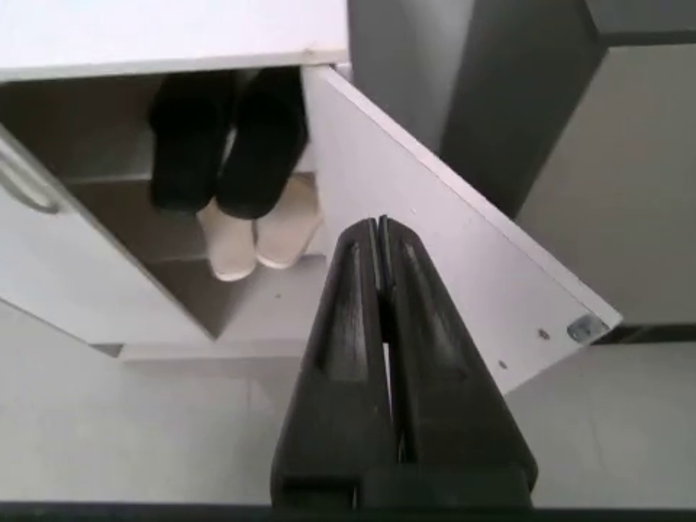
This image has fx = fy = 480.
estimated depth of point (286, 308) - 102.2 centimetres
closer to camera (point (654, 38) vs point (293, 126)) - point (654, 38)
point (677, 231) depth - 61.2 centimetres
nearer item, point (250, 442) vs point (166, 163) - point (166, 163)
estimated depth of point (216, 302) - 102.8 centimetres
